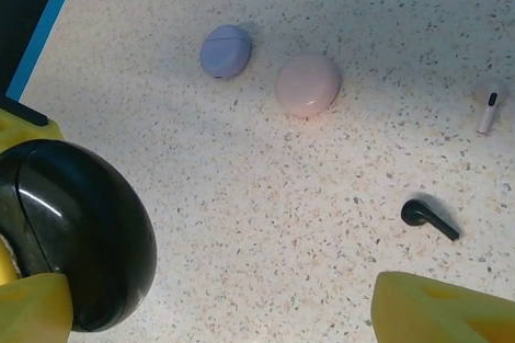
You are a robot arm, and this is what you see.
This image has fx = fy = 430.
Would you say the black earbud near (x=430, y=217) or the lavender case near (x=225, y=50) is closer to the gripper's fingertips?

black earbud

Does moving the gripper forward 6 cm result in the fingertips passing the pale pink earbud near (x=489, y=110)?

nope

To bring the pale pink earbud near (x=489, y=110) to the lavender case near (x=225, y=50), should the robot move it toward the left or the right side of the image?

left

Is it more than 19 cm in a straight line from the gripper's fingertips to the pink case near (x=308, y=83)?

yep

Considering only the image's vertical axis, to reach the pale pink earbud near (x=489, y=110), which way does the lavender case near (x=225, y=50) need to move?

down

